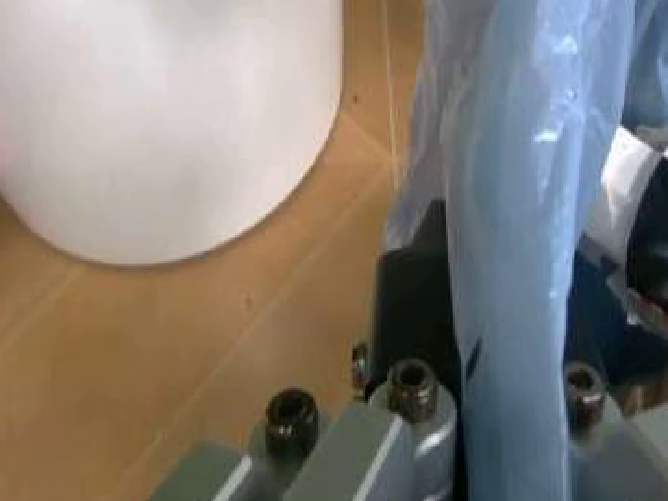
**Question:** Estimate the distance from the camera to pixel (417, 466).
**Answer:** about 9.0 centimetres

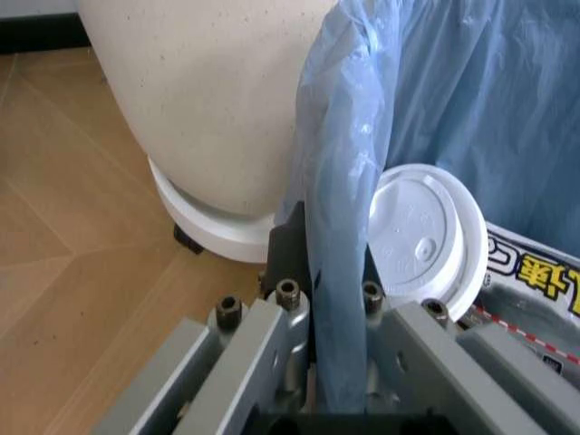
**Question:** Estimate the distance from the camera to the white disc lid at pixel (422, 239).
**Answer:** about 16.5 centimetres

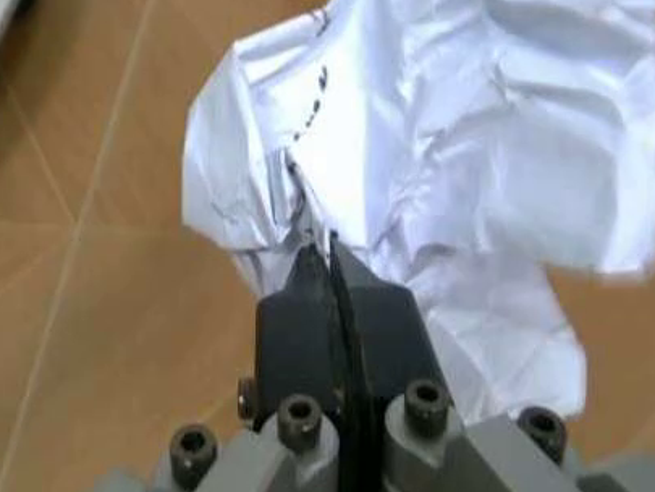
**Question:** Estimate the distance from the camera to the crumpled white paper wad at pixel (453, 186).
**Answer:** about 14.9 centimetres

